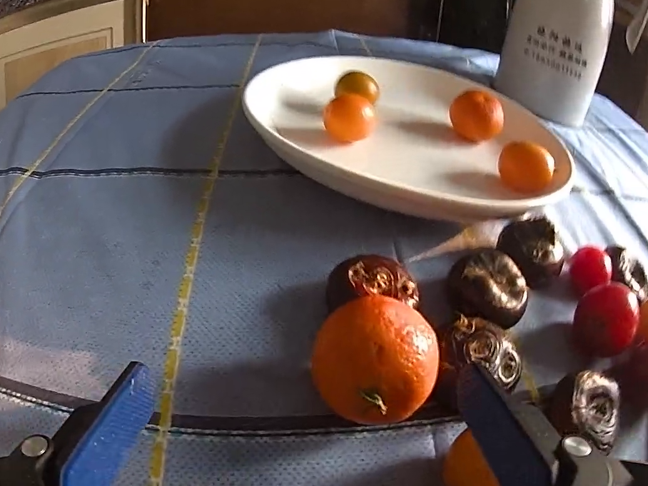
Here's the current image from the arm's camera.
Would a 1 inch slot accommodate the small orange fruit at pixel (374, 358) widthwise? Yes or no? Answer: no
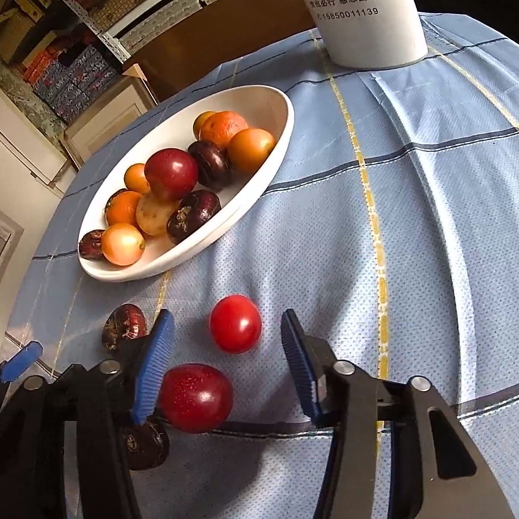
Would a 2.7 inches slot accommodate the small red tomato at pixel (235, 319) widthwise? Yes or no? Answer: yes
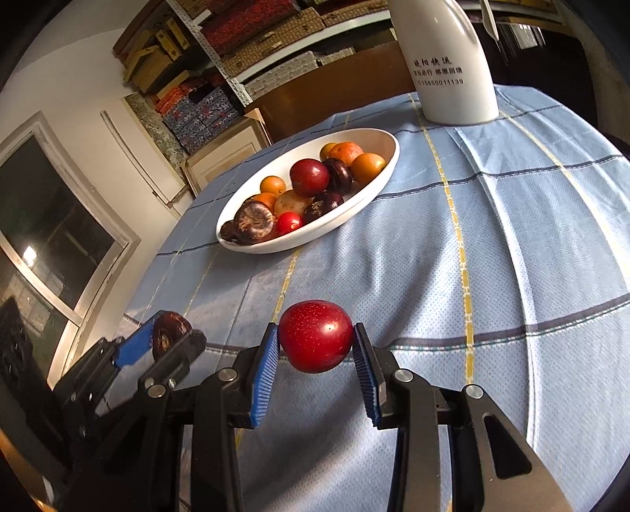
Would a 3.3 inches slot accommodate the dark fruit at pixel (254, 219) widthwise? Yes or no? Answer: yes
